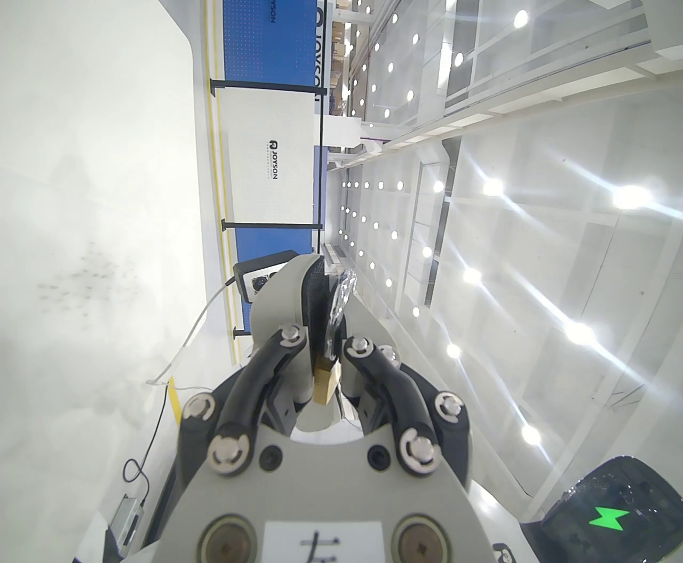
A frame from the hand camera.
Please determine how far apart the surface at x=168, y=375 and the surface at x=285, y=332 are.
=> 1.5ft
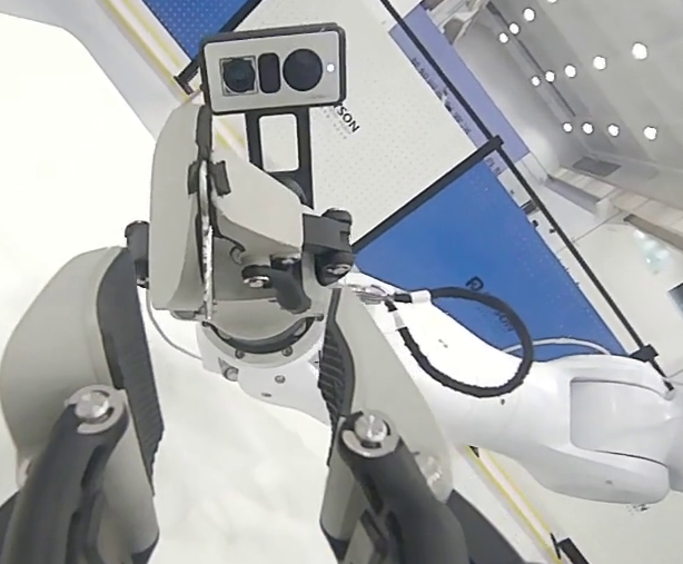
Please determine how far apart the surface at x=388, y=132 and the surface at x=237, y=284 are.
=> 9.8ft
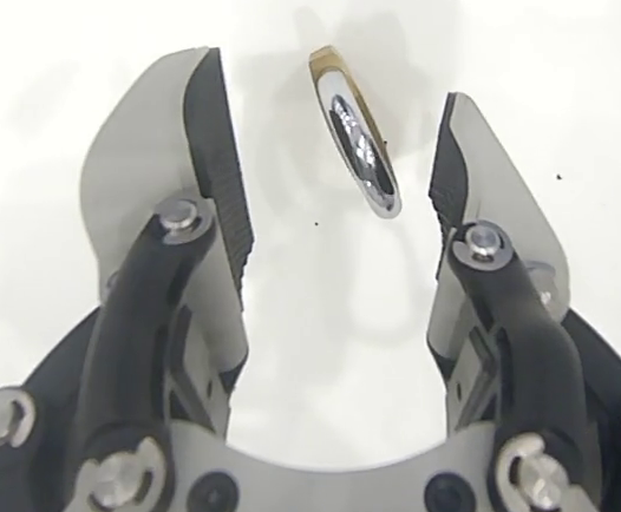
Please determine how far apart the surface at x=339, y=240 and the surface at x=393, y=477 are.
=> 0.4ft
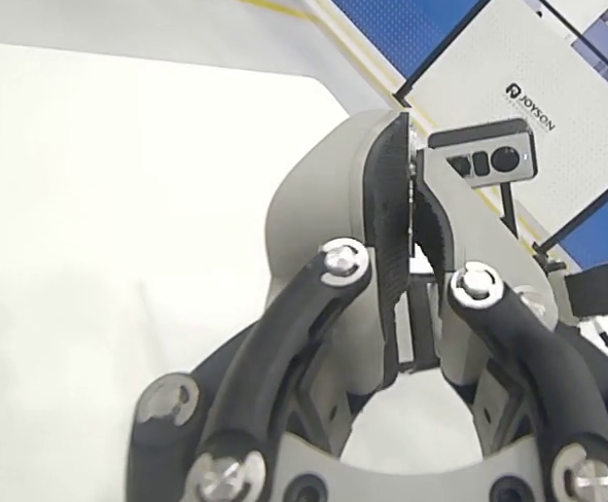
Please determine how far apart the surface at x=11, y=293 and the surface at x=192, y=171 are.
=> 0.6ft
